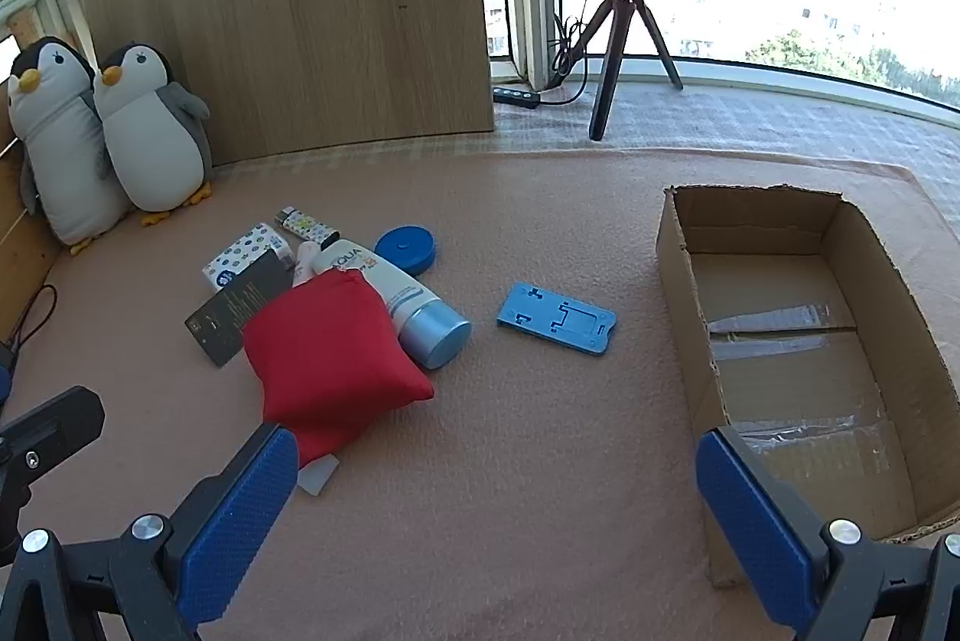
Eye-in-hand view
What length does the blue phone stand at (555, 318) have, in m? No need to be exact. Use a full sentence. The object referred to as the blue phone stand at (555, 318) is roughly 0.08 metres long.
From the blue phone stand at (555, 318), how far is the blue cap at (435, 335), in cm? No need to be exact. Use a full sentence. The blue cap at (435, 335) lies at a distance from the blue phone stand at (555, 318) of about 8 centimetres.
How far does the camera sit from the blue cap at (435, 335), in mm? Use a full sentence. The camera sees the blue cap at (435, 335) at a depth of 294 millimetres.
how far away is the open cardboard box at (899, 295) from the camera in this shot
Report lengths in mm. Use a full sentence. In this image, the depth of the open cardboard box at (899, 295) is roughly 239 millimetres.
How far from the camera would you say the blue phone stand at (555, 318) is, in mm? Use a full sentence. In this image, the depth of the blue phone stand at (555, 318) is roughly 319 millimetres.
